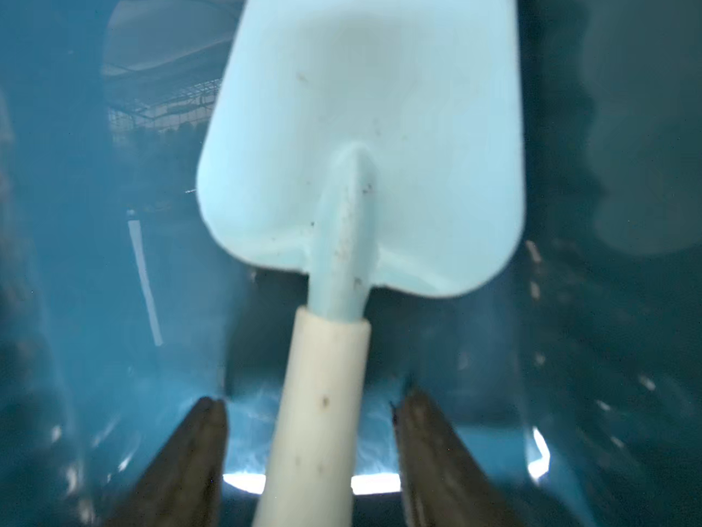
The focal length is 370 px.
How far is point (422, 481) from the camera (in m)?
0.068
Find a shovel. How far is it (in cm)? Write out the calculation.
Pixel: (363, 178)
Opposite edges: (202, 215), (523, 215)
Apparent size = 523 - 202 = 321 px
Physical size ≈ 7.3 cm
Distance from the camera = focal length * physical size / apparent size = 370 * 7.3 / 321 = 8.4 cm
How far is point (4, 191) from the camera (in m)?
0.103
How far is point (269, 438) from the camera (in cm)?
10.5
